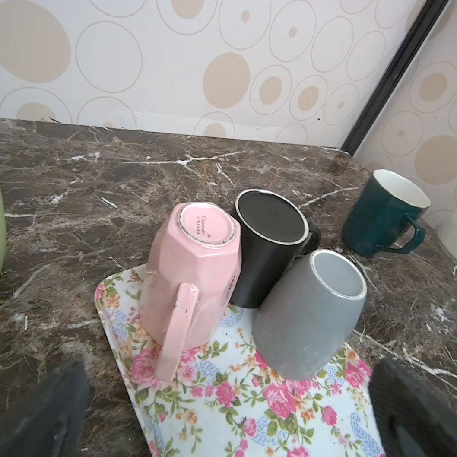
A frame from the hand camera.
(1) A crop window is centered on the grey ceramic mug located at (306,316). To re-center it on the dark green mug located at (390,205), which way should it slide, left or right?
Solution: right
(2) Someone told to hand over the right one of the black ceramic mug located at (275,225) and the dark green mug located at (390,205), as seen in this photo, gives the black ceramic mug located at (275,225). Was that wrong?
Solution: yes
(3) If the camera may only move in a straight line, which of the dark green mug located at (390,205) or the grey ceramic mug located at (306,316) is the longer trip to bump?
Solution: the dark green mug
